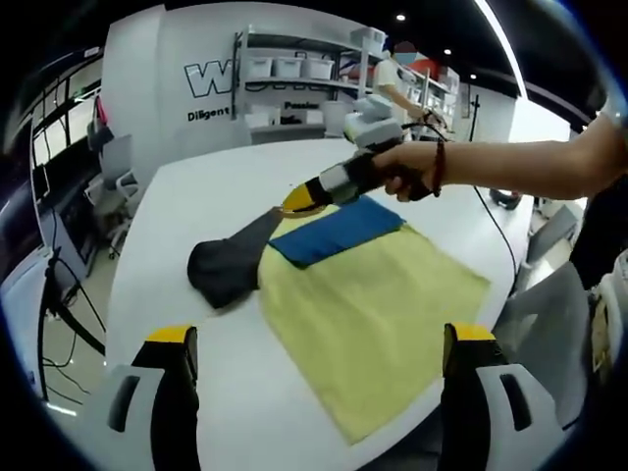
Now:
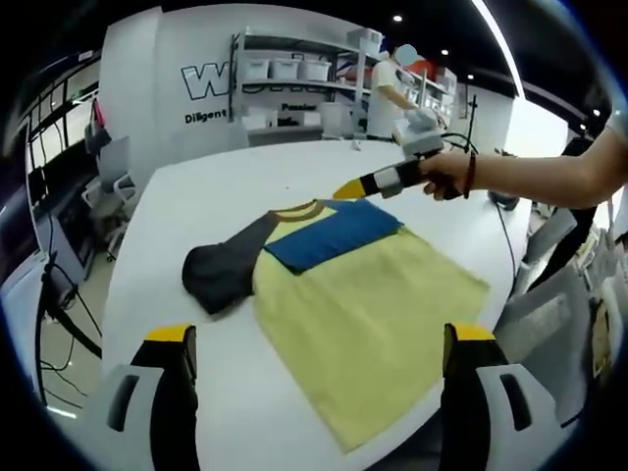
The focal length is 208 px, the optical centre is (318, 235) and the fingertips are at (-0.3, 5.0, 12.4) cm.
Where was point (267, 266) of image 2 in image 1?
[272, 261]
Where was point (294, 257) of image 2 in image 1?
[299, 252]
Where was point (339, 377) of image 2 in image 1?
[343, 370]
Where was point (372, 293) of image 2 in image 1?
[375, 289]
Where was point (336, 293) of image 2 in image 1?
[340, 289]
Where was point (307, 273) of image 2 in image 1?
[311, 268]
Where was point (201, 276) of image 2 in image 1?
[207, 270]
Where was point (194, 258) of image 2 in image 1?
[200, 253]
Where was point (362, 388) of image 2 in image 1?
[366, 381]
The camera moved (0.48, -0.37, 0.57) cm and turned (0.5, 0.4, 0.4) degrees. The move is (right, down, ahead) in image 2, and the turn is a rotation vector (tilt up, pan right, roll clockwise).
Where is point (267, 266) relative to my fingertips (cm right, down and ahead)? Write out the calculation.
In image 1: (272, 261)
Lens distortion: small
Without the rotation = (272, 261) rotated by (-0.5, -0.4, -0.4) degrees = (271, 263)
Shift in x = 271 - 267 = 4 px, too small to triangulate
Depth: about 32.0 cm
Right of the camera: about -8.1 cm
Down from the camera: about 4.9 cm
From the fingertips = (right, down, depth) - fingertips = (-8.1, 4.9, 32.0) - (-0.3, 5.0, 12.4) = (-7.8, -0.1, 19.6) cm
Is that point where the fingertips would close? no
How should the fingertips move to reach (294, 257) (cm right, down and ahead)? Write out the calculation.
In image 1: (299, 252)
Lens distortion: small
Without the rotation = (299, 252) rotated by (-0.5, -0.4, -0.4) degrees = (298, 254)
Shift in x = 298 - 294 = 4 px, too small to triangulate
Depth: about 34.1 cm
Right of the camera = (x - centre x) * depth / focal length = (294 - 318) * 34.1 / 208 = -3.9 cm
Down from the camera = (y - centre y) * depth / focal length = (257 - 235) * 34.1 / 208 = 3.6 cm
From the fingertips = (right, down, depth) - fingertips = (-3.9, 3.6, 34.1) - (-0.3, 5.0, 12.4) = (-3.6, -1.4, 21.7) cm
Is that point where the fingertips would close? no
